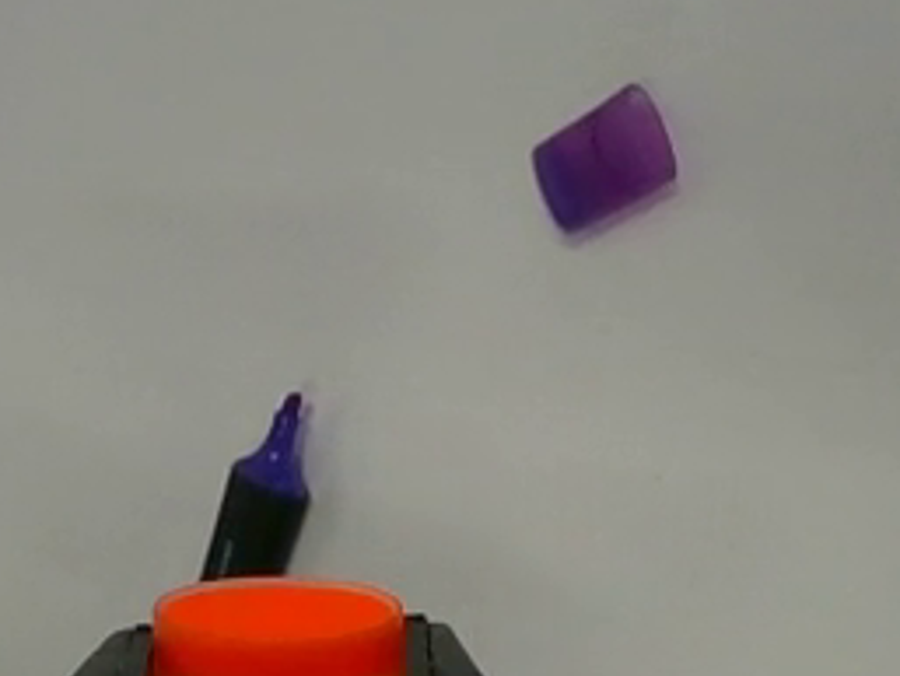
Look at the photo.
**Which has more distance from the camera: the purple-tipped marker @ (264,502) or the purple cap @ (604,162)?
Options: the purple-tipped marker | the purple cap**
the purple-tipped marker

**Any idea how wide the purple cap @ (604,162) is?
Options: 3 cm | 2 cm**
3 cm

